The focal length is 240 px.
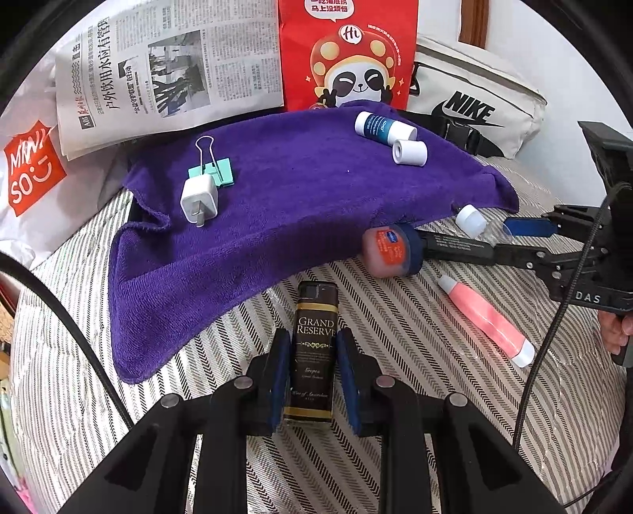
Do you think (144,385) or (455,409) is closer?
(455,409)

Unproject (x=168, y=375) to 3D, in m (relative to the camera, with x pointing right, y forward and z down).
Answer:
(-0.081, 0.111, 0.057)

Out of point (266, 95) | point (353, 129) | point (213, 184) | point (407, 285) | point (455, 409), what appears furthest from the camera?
point (353, 129)

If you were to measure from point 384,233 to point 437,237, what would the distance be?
4.8cm

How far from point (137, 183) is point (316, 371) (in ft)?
0.695

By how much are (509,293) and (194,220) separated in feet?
0.834

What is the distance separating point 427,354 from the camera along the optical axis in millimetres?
120

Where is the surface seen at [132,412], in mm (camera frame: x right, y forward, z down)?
(-104, 94, 80)

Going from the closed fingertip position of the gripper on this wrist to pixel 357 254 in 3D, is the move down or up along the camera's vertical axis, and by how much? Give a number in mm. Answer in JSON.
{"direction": "up", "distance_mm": 48}

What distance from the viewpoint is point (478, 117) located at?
287mm

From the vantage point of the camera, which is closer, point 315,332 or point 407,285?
point 315,332

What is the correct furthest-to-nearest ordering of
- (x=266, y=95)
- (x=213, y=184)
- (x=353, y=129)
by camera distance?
(x=353, y=129)
(x=266, y=95)
(x=213, y=184)

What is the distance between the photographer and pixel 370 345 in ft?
0.409

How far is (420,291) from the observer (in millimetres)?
145

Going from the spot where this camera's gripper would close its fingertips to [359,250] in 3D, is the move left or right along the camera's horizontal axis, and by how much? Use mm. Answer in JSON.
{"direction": "right", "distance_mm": 31}

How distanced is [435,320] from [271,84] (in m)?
0.302

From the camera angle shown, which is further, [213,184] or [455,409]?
[213,184]

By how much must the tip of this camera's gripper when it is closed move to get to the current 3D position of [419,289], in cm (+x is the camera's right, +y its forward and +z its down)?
(6.9, 1.6, -2.5)

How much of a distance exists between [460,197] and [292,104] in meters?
0.237

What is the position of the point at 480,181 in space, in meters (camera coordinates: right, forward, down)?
(0.157, 0.174, -0.086)

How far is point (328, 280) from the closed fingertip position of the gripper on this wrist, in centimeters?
3.7

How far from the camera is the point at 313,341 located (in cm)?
11.7

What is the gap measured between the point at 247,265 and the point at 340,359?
2.65 inches

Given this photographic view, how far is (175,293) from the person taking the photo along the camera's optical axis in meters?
0.109

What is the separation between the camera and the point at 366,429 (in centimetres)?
6.5

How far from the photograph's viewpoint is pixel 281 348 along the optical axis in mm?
102

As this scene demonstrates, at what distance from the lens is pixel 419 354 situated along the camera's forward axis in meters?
0.121
